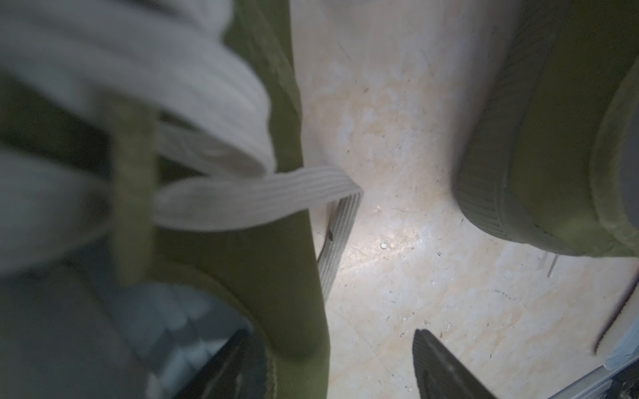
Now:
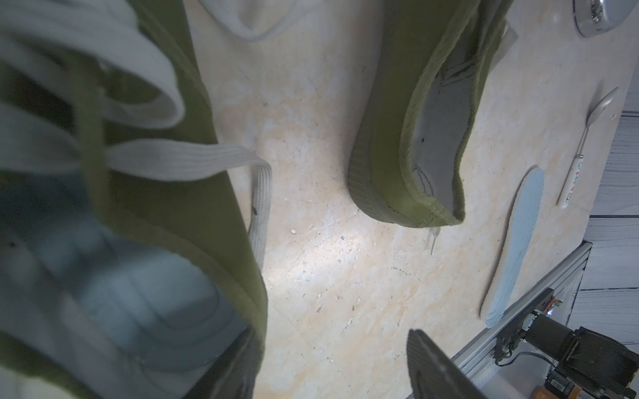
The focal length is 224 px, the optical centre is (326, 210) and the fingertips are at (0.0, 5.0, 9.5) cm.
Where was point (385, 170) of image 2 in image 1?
[553, 176]
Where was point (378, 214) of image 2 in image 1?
[505, 232]
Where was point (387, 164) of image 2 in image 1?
[560, 167]
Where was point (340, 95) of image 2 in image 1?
[458, 71]
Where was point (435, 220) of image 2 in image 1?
[616, 250]
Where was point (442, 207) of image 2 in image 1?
[636, 232]
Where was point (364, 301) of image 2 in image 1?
[454, 328]
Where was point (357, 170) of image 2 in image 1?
[482, 172]
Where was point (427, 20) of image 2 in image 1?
out of view
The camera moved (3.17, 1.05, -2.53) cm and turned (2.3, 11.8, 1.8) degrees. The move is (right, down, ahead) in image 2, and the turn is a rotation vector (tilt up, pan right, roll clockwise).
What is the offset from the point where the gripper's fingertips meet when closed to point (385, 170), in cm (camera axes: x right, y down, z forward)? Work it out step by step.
In image 1: (553, 176)
Lens distortion: small
Corrected for the turn = (553, 176) rotated by (-2.3, -11.8, -1.8) degrees = (473, 184)
Parallax in x = 473 - 385 = 88 px
Pixels from centre = 473 - 326 = 147 px
Depth = (focal length * move right - pixels from centre * move ahead) / parallax = (224 * 3.17 - 147 * (-2.53)) / 88 = (710.08 - (-371.91)) / 88 = 1081.99 / 88 = 12.3 cm
Right of the camera = (x - centre x) * depth / focal length = (385 - 326) * 12.3 / 224 = 3.2 cm
Down from the camera = (y - centre y) * depth / focal length = (170 - 210) * 12.3 / 224 = -2.2 cm
Offset = (right, down, depth) - fingertips = (3.2, -2.2, 12.3) - (0.0, 5.0, 9.5) = (3.2, -7.2, 2.8) cm
Would closing now pinch that exact spot? no
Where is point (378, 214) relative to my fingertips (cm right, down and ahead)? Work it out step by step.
In image 1: (505, 232)
Lens distortion: small
Corrected for the turn = (505, 232) rotated by (-2.3, -11.8, -1.8) degrees = (440, 234)
Parallax in x = 440 - 378 = 62 px
Pixels from centre = 440 - 326 = 114 px
Depth = (focal length * move right - pixels from centre * move ahead) / parallax = (224 * 3.17 - 114 * (-2.53)) / 62 = (710.08 - (-288.42)) / 62 = 998.5 / 62 = 16.1 cm
Right of the camera = (x - centre x) * depth / focal length = (378 - 326) * 16.1 / 224 = 3.7 cm
Down from the camera = (y - centre y) * depth / focal length = (214 - 210) * 16.1 / 224 = 0.3 cm
Offset = (right, down, depth) - fingertips = (3.7, 0.3, 16.1) - (0.0, 5.0, 9.5) = (3.7, -4.7, 6.6) cm
Would closing now pinch that exact spot? no
